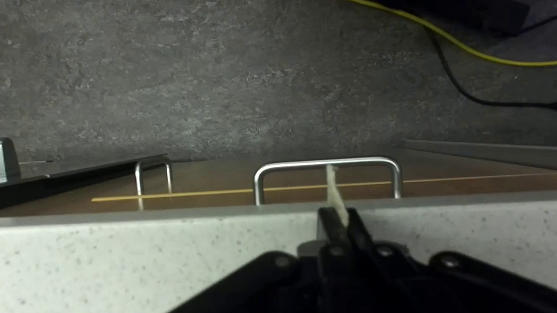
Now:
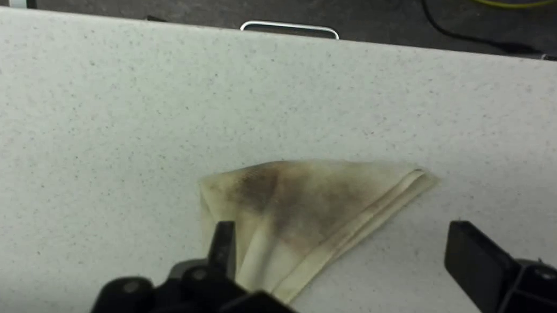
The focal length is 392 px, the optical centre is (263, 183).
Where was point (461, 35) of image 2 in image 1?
[502, 102]
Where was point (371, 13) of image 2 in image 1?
[395, 95]
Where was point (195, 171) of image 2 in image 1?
out of view
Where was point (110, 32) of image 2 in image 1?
[41, 248]
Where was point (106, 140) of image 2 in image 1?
out of view
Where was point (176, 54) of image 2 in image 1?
[150, 268]
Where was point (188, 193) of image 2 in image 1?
out of view
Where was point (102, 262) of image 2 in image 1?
out of view
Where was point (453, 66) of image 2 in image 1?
out of view
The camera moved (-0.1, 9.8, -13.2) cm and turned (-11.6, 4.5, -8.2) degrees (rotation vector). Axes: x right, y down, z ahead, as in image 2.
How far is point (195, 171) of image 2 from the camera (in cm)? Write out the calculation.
Match in image 1: out of view, so can't triangulate
Estimated depth ≈ 34.9 cm
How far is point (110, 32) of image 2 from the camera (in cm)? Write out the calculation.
Match in image 1: (41, 248)
Lens distortion: small
Without the rotation = (41, 248) rotated by (11.6, -4.5, 8.2) degrees = (-2, 134)
Shift in x = -2 - 110 = -112 px
Pixels from centre = -2 - 263 = -265 px
Depth = (focal length × move right - pixels from centre × move ahead) / shift = (392 × (-0.1) - (-265) × (-13.2)) / (-112) = (-39.2 - 3498) / (-112) = -3537.2 / (-112) = 31.6 cm
